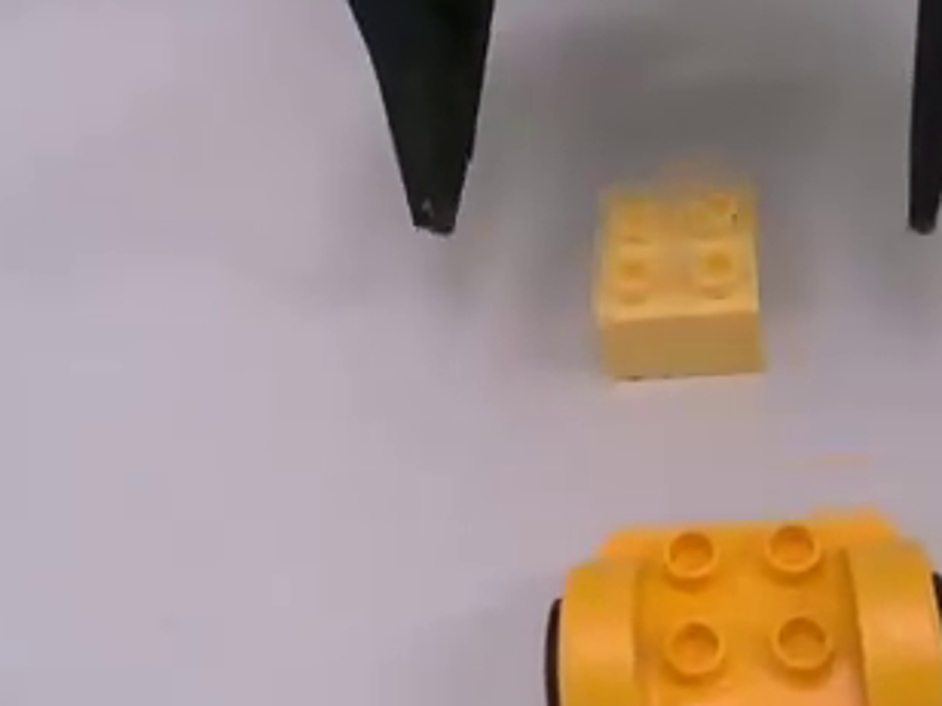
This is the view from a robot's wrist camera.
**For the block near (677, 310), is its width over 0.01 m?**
Yes

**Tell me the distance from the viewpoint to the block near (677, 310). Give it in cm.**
22.9

